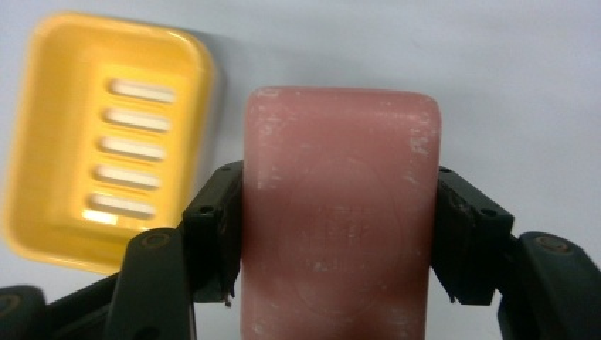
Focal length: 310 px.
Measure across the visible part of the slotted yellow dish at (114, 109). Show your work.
True size ≈ 12.7 cm
Opposite edges: (85, 268), (128, 22)
Size in pixels = √((128 - 85)² + (268 - 22)²) = 250 px
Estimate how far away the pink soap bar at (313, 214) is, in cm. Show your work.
True size ≈ 4.5 cm
Opposite edges: (244, 213), (433, 216)
Size in pixels = √((433 - 244)² + (216 - 213)²) = 189 px
Distance = focal length · true size / size in pixels = 310 · 4.5 / 189 = 7.4 cm
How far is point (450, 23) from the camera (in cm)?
18.6
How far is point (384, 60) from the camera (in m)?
0.187
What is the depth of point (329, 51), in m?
0.187
